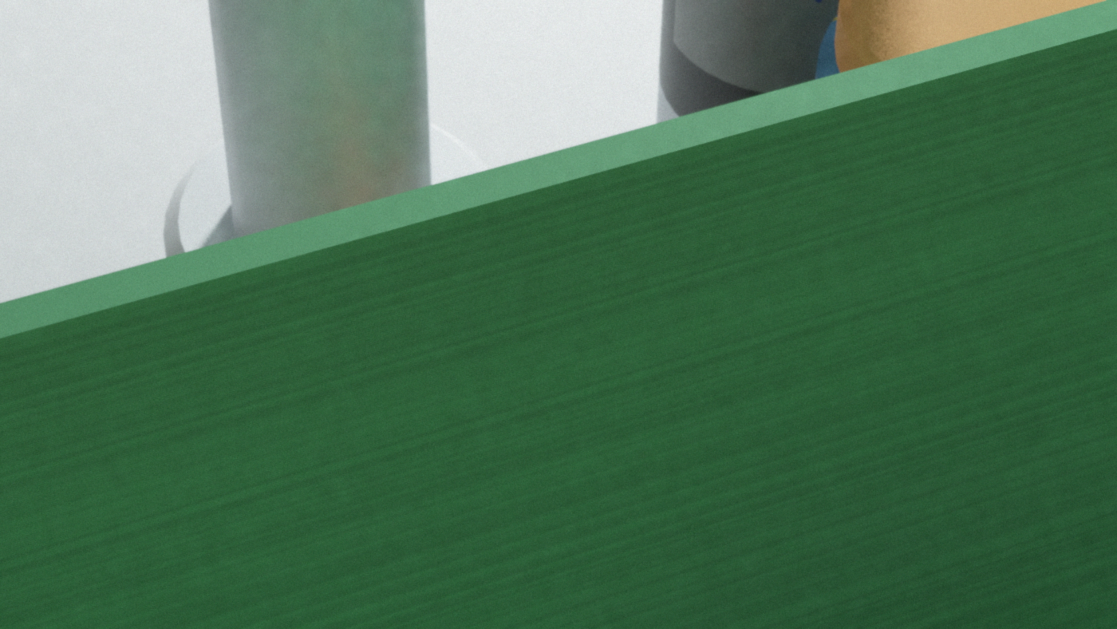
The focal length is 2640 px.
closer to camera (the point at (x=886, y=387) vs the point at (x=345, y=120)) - The point at (x=886, y=387)
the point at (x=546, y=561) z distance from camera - 17.3 inches
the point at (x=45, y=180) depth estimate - 26.9 inches
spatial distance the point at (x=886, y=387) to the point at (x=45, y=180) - 12.1 inches
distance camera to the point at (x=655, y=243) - 15.4 inches
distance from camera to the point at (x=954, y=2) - 20.7 inches
